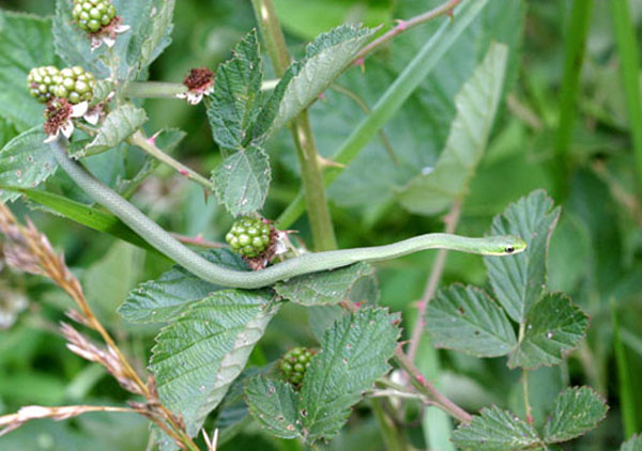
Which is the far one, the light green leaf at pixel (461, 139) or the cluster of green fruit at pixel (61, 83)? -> The light green leaf
